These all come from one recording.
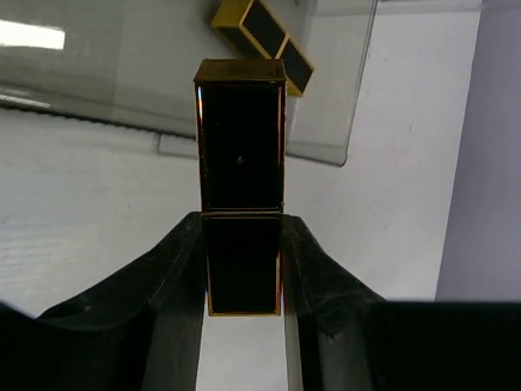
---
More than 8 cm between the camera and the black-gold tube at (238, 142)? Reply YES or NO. YES.
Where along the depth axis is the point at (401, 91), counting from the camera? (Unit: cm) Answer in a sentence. The depth of the point at (401, 91) is 46.7 cm.
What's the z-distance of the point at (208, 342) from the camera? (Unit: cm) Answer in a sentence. The point at (208, 342) has a depth from the camera of 32.2 cm.
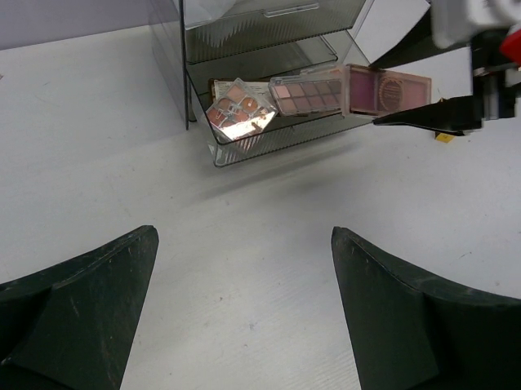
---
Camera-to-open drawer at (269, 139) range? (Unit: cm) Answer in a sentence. The camera is separated from the open drawer at (269, 139) by 36.3 cm.
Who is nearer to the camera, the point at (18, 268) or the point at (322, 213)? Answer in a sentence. Measured from the camera, the closer of the point at (18, 268) and the point at (322, 213) is the point at (18, 268).
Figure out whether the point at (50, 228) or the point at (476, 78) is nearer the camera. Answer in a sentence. Between the point at (476, 78) and the point at (50, 228), the one closer to the camera is the point at (476, 78).
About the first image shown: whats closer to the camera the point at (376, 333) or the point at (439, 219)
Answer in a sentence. Comparing the point at (376, 333) and the point at (439, 219), the smaller distance from the camera belongs to the point at (376, 333).
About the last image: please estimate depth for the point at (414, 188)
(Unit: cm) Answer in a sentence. The camera sees the point at (414, 188) at a depth of 47.1 cm.
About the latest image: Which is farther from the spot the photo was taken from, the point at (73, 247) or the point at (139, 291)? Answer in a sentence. When the point at (73, 247) and the point at (139, 291) are compared by camera distance, the farther is the point at (73, 247).
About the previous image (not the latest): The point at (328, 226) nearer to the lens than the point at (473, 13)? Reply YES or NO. YES.
